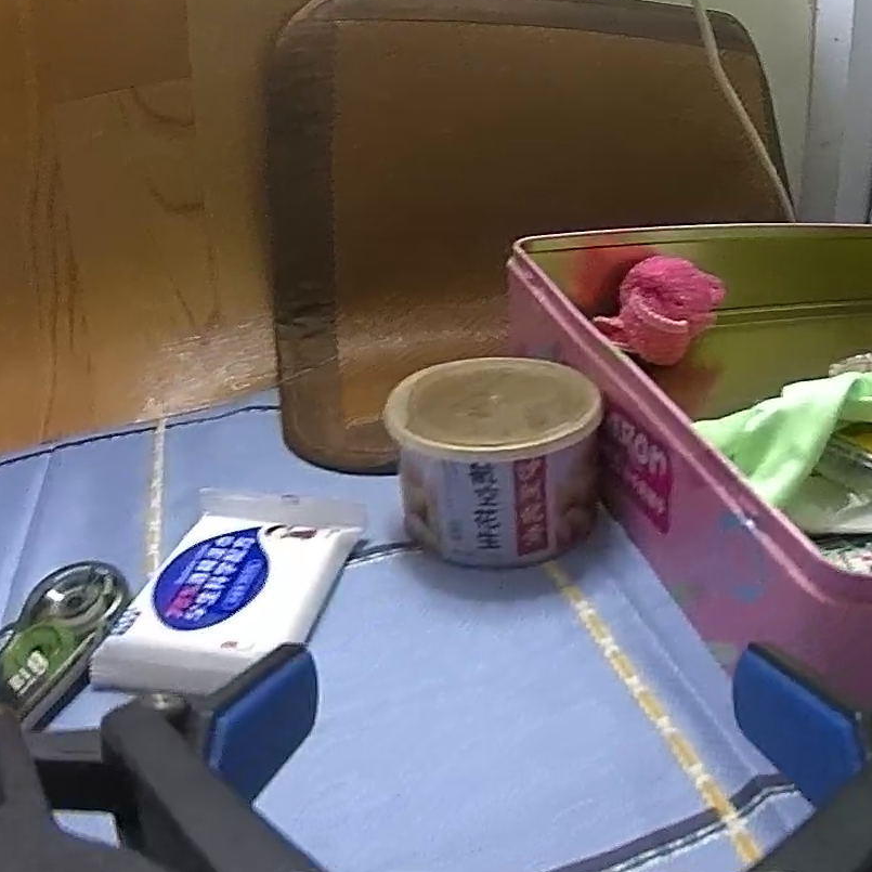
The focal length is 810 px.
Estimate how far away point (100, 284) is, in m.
0.435
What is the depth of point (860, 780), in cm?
7.9
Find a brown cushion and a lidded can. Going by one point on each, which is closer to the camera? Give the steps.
Brown cushion: at (518, 202), depth ≈ 49.0 cm
Lidded can: at (491, 461), depth ≈ 28.5 cm
Comparison: 28.5 < 49.0
Closer: lidded can
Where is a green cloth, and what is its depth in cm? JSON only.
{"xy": [821, 429], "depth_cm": 27.3}
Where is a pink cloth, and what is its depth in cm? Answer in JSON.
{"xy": [664, 304], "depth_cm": 42.0}
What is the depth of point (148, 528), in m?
0.330
